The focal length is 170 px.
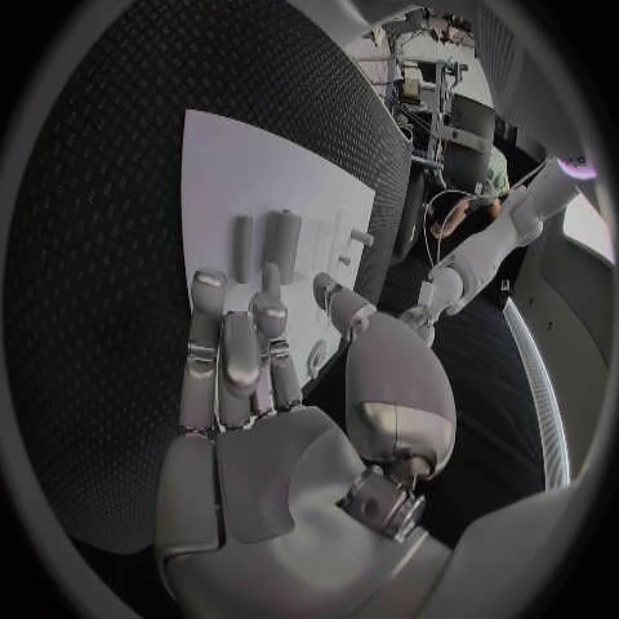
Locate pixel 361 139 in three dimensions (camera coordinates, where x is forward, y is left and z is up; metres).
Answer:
(0.246, -0.100, 0.240)

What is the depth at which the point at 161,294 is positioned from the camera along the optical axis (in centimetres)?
11.6

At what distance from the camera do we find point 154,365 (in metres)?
0.12

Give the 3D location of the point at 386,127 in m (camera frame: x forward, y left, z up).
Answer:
(0.291, -0.186, 0.333)

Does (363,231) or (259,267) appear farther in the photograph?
(363,231)

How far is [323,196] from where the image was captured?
0.22 metres

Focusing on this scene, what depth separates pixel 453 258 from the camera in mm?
345

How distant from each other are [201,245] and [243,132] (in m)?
0.09

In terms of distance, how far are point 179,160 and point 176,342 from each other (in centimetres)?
12.9

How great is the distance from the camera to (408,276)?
1.75m

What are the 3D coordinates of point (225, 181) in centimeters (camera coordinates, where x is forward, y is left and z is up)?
(12.2, 6.8, 8.5)

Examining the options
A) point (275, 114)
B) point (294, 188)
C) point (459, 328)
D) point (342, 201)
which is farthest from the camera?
point (459, 328)

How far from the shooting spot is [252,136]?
0.398ft

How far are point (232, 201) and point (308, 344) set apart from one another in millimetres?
267

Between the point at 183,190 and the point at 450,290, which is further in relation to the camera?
the point at 450,290

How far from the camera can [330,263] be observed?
0.30 meters

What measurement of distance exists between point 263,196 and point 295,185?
1.81 inches

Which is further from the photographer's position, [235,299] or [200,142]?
[235,299]

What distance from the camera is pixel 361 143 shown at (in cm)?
25.0

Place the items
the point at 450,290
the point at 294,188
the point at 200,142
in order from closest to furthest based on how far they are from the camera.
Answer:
1. the point at 200,142
2. the point at 294,188
3. the point at 450,290

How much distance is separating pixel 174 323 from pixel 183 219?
7.5 centimetres

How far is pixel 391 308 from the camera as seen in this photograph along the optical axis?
1.34 meters

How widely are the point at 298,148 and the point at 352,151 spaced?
13.6 centimetres
